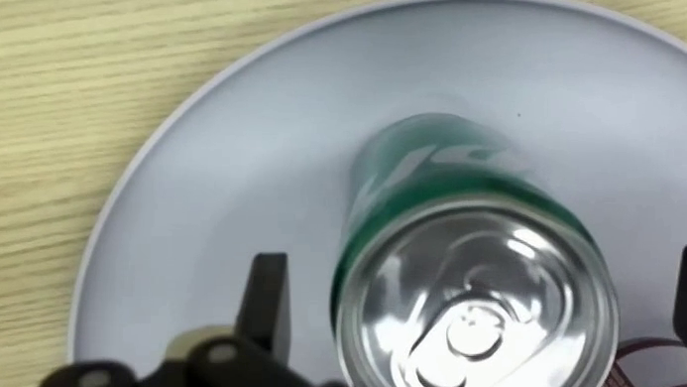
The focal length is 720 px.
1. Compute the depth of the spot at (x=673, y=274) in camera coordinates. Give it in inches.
About 9.7 inches.
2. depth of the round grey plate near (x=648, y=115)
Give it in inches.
Roughly 9.0 inches from the viewpoint.
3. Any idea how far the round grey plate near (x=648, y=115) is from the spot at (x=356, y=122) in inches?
Somewhere around 3.6 inches.
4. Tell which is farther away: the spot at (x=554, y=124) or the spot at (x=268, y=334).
My answer is the spot at (x=554, y=124).
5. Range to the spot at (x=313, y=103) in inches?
I'd estimate 9.0 inches.
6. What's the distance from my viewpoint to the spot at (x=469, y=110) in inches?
The spot at (x=469, y=110) sits about 9.1 inches away.
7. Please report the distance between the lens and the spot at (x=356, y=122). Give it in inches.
Maybe 9.2 inches.
